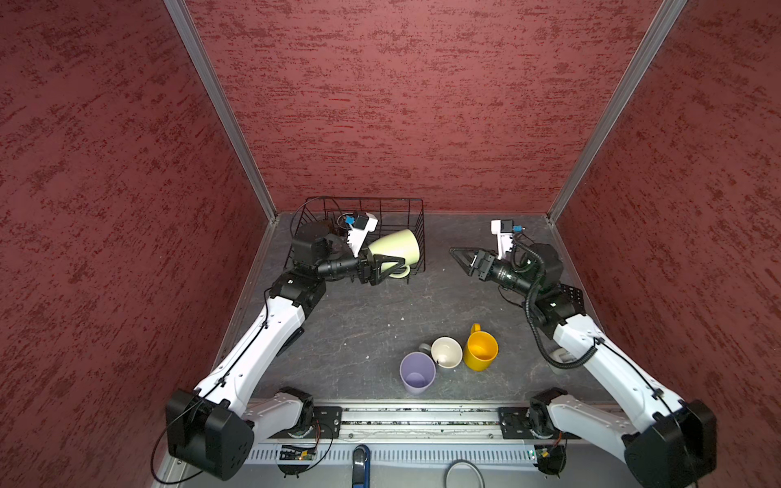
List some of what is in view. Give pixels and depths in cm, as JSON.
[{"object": "yellow mug", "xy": [481, 349], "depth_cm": 86.4}, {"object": "lavender cup", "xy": [417, 371], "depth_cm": 83.1}, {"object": "grey mug cream inside", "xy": [448, 351], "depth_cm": 85.9}]
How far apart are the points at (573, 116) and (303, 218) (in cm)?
97.7
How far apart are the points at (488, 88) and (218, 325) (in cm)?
109.3
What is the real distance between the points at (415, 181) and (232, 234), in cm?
67.4
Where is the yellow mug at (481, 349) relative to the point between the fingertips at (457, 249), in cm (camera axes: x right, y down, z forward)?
9.7, 29.6, 14.1
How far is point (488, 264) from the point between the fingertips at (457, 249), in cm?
10.5
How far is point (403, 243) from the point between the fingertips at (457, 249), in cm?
14.7
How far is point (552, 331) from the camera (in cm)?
55.3
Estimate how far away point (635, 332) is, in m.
0.844
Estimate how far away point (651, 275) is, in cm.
79.6
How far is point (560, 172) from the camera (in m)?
1.123
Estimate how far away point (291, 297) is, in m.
0.527
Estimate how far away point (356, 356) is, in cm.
86.6
